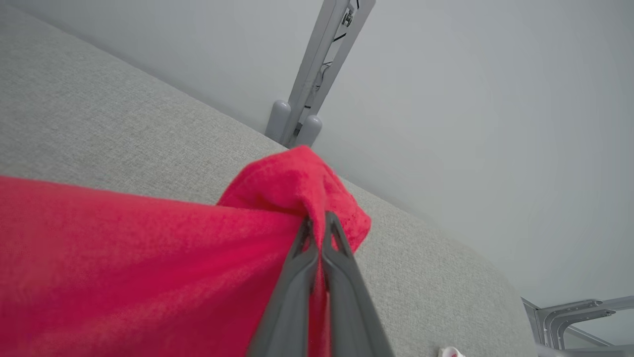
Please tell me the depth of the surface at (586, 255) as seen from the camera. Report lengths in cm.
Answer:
The depth is 57.4 cm.
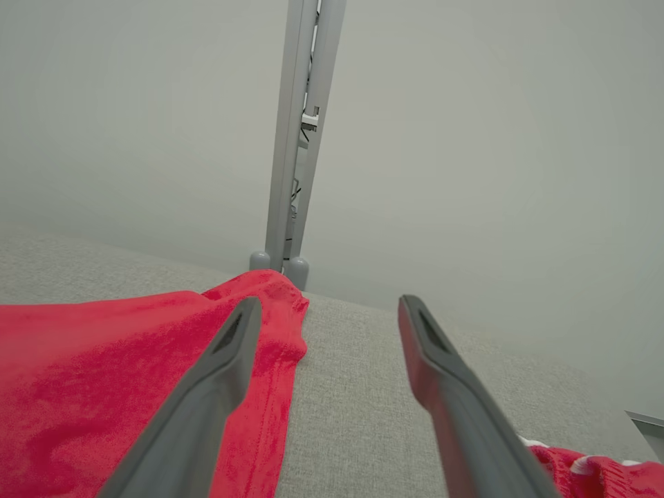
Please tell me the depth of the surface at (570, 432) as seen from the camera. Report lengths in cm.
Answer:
The depth is 26.7 cm.
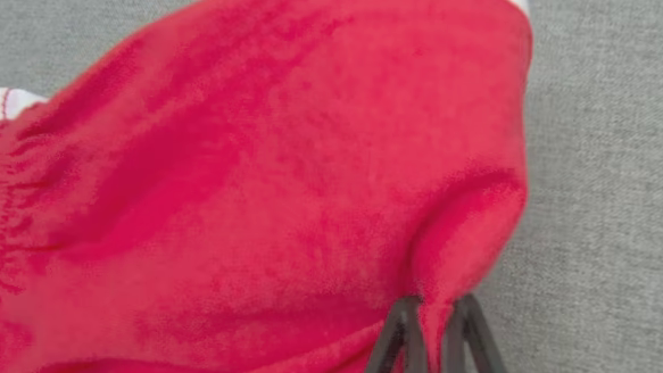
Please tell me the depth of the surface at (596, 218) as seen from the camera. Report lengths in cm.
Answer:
The depth is 13.3 cm.
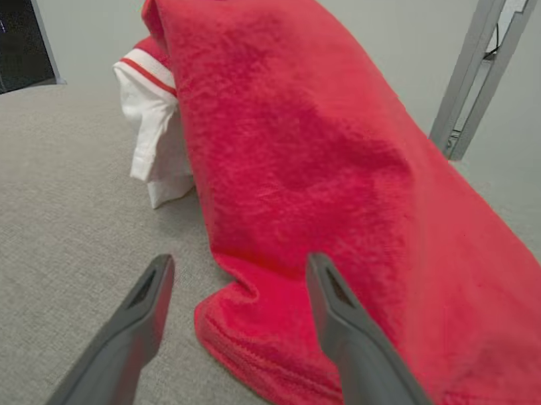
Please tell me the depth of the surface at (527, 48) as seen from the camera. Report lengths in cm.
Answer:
The depth is 50.8 cm.
